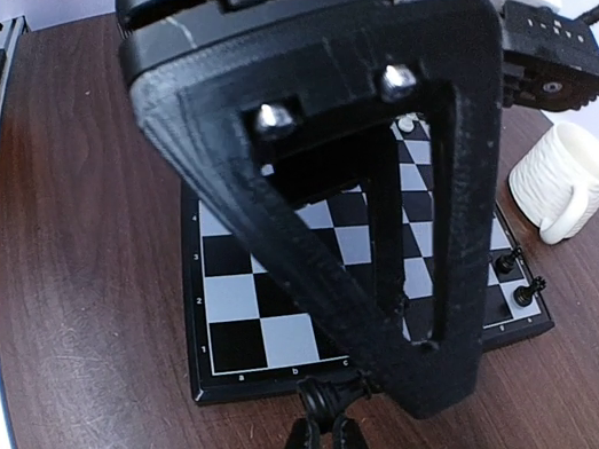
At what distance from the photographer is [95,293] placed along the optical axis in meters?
0.24

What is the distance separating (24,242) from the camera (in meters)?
0.25

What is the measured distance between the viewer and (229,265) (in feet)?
0.83

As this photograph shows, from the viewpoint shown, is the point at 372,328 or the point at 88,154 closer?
the point at 372,328

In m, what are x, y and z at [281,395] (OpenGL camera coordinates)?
(-0.012, -0.102, -0.217)

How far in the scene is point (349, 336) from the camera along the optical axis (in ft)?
0.22

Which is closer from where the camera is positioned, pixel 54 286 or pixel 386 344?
pixel 386 344

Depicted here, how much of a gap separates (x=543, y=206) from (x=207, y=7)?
0.38 m

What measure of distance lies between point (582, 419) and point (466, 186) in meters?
0.31

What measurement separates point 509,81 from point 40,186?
33.5 cm

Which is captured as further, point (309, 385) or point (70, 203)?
point (70, 203)

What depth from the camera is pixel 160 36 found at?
53 mm

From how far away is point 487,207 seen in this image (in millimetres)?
65

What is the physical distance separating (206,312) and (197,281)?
0.02m

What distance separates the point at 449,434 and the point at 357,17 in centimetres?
25.6

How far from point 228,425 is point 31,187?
24.9 cm

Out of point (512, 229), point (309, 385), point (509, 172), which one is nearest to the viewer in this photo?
point (309, 385)

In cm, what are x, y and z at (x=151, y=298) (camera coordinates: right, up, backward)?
(-9.9, -4.9, -24.5)

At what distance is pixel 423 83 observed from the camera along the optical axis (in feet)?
0.19

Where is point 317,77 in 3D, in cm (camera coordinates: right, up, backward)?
(0.3, 2.2, -5.6)

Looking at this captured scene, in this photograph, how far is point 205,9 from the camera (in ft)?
0.18

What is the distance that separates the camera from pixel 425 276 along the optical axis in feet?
0.89

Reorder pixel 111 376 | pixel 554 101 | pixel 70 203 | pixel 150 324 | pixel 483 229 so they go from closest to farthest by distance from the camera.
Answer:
1. pixel 483 229
2. pixel 554 101
3. pixel 111 376
4. pixel 150 324
5. pixel 70 203
